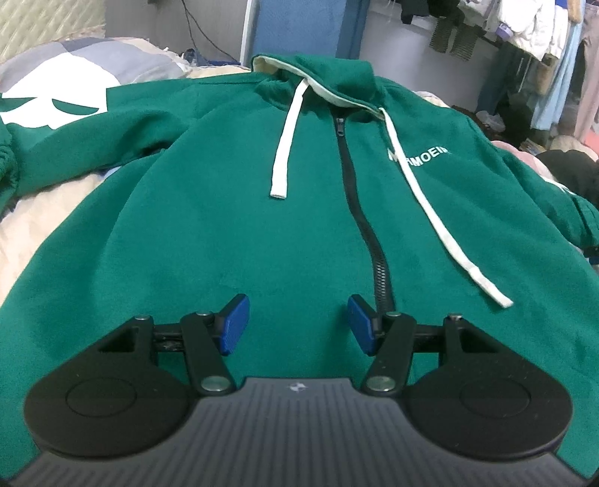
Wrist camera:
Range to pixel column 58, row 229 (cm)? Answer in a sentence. It's roughly 14.4 cm from the lens.
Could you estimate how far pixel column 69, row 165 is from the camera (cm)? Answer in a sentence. The depth is 22.1 cm.
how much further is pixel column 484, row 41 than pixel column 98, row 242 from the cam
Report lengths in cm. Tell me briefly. 121.8 cm.
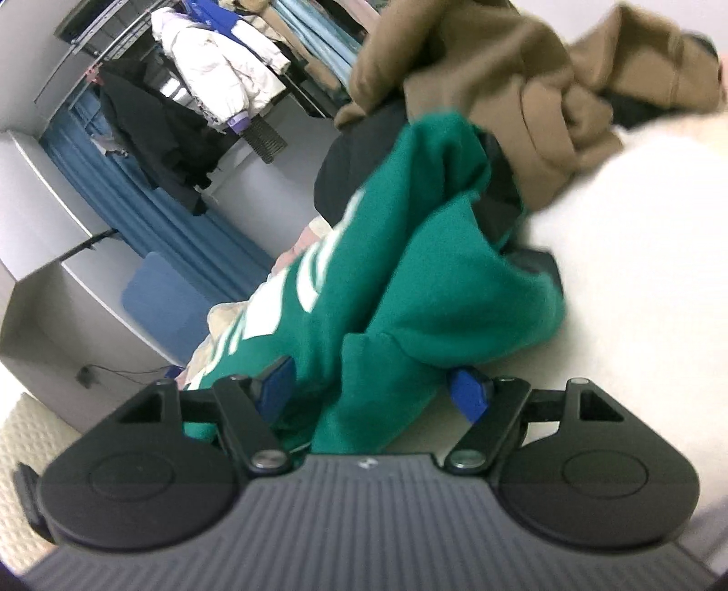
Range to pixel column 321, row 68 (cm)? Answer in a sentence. It's roughly 118.4 cm from the lens.
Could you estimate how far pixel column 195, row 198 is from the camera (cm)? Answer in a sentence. The depth is 122.3 cm.
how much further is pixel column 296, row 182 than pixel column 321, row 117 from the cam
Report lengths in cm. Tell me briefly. 83.2 cm.
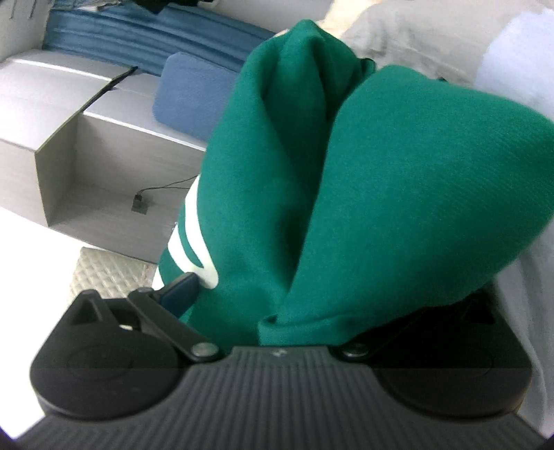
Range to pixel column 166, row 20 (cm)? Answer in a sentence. It's roughly 120.6 cm from the lens.
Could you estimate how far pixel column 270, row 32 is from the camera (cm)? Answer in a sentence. The depth is 140.1 cm.
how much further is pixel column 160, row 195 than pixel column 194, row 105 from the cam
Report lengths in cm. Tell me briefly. 29.3 cm.
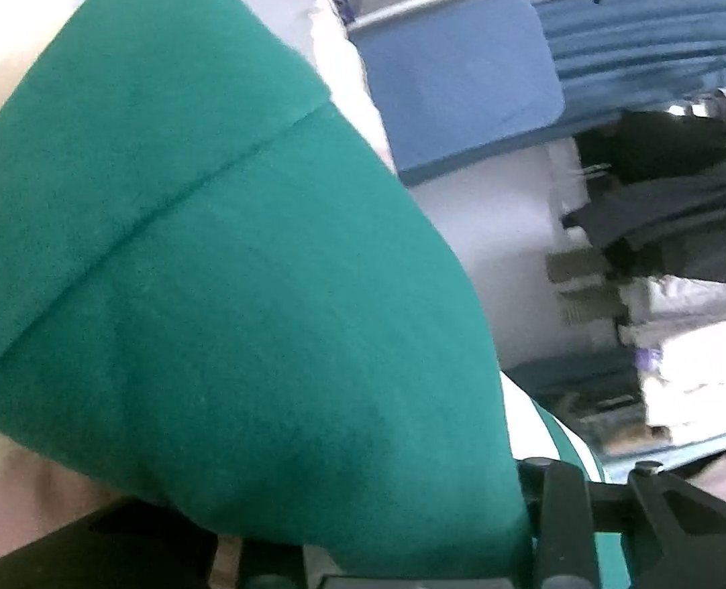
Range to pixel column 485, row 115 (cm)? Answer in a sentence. It's roughly 118.7 cm from the lens.
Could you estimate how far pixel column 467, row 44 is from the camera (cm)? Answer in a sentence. The depth is 111.7 cm.
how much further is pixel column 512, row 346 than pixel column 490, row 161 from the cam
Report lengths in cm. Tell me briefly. 34.4 cm.
